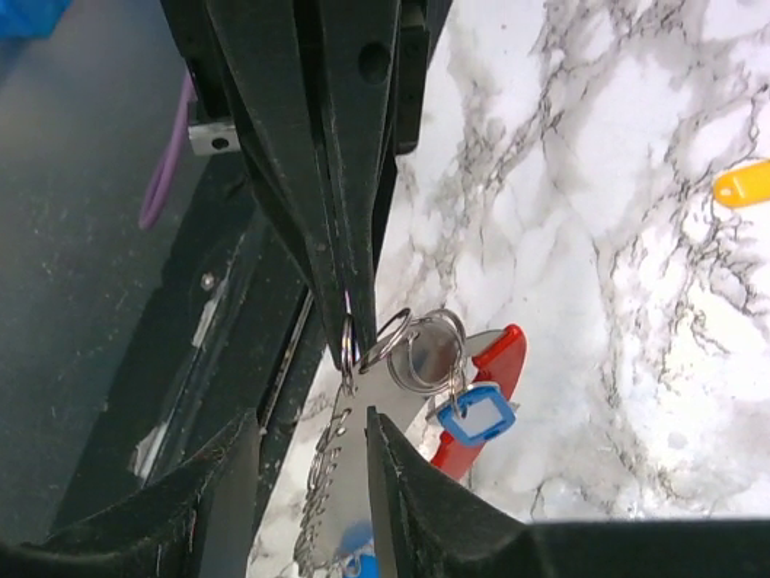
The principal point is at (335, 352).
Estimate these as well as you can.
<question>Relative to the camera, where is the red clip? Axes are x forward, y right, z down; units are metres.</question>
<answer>[0.194, 0.056, 0.004]</answer>
